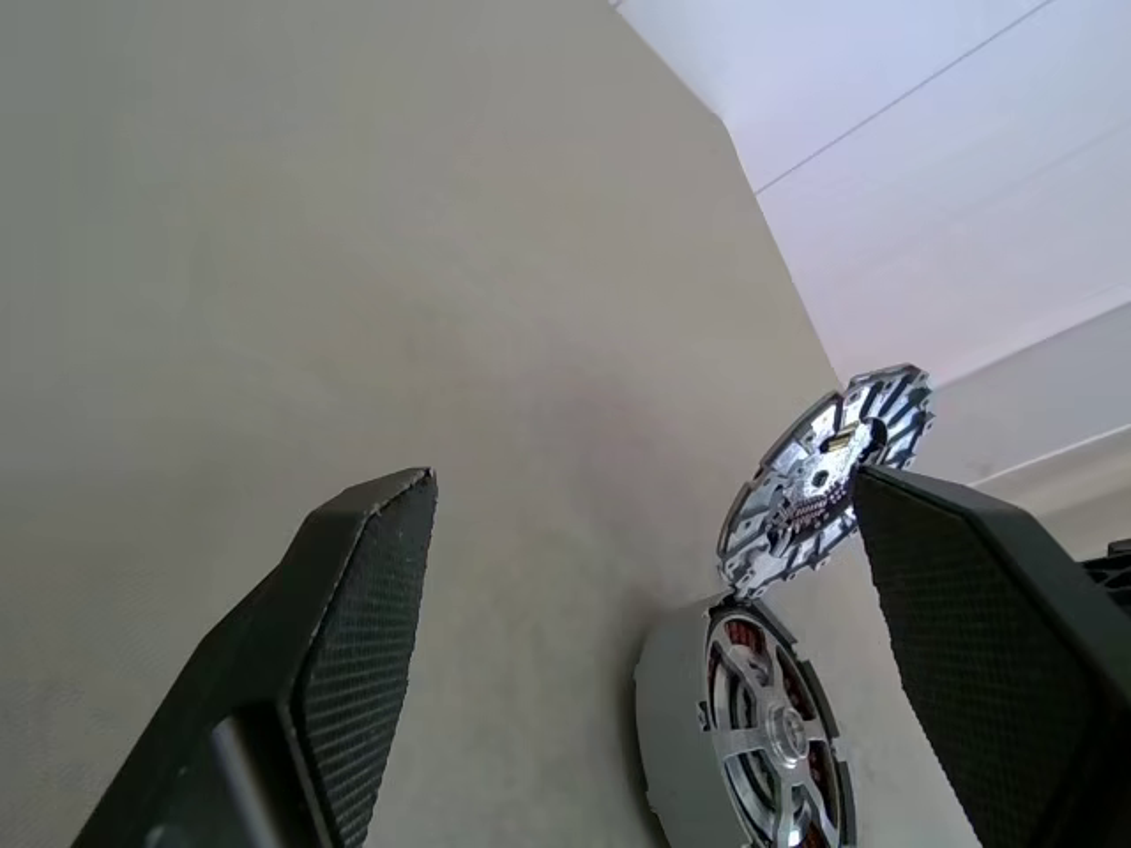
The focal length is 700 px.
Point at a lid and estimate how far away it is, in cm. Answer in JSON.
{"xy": [787, 520], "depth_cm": 20.9}
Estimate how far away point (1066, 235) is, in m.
0.88
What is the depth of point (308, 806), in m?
0.06
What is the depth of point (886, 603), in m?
0.09
